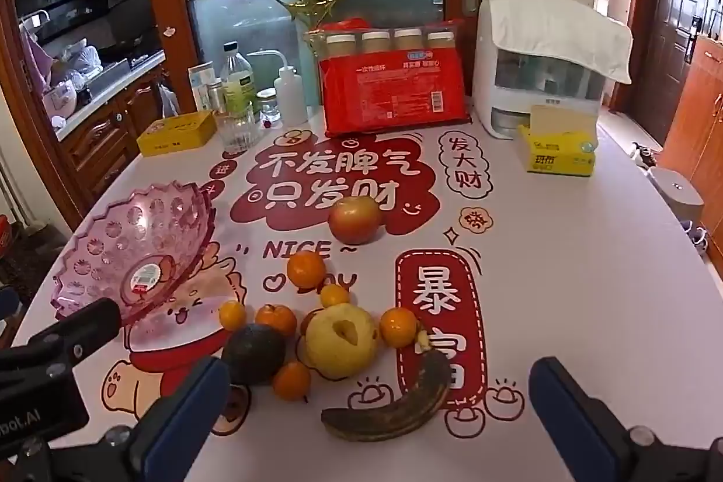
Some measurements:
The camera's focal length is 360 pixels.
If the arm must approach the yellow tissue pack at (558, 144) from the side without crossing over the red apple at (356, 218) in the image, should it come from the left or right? right
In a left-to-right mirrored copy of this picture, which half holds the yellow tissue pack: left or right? left
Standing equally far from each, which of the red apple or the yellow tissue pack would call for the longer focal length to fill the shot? the red apple
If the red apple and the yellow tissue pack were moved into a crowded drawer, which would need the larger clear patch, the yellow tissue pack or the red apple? the yellow tissue pack
